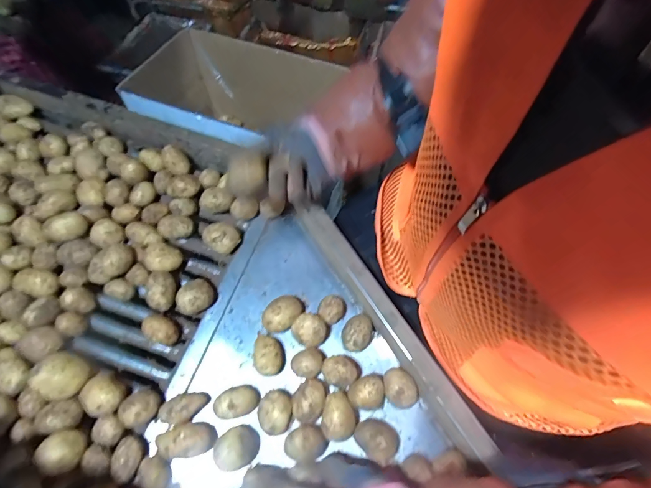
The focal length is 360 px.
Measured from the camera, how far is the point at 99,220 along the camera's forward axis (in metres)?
0.519

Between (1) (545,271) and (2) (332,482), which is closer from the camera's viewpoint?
(1) (545,271)

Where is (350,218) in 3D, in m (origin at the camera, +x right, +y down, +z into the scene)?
(0.040, -0.041, 0.570)

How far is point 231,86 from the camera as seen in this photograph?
0.909 m

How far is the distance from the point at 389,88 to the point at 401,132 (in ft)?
0.167

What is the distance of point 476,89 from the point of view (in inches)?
8.24

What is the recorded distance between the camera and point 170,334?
0.462 metres

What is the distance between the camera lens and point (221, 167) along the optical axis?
2.014 feet

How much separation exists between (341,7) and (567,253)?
1.778m

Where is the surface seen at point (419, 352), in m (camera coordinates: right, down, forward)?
(0.119, 0.137, 0.449)

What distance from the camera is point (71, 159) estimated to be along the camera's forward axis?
1.848 feet

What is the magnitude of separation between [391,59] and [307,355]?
0.367 m

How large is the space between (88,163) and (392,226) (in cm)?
48.6

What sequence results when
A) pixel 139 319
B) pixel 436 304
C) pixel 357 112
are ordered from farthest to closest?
pixel 139 319, pixel 357 112, pixel 436 304

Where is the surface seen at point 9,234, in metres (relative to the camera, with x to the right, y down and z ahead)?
(-0.451, -0.013, 0.506)

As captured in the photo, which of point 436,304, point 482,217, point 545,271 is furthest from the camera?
point 436,304

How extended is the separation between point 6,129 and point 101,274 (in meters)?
0.328

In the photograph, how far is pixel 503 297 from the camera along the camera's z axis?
24.5 cm

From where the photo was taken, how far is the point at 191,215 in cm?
56.9

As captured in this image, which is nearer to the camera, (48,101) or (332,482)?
(332,482)

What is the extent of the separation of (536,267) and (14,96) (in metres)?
0.812

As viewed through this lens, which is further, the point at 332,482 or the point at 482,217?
the point at 332,482

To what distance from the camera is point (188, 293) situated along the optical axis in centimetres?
48.1
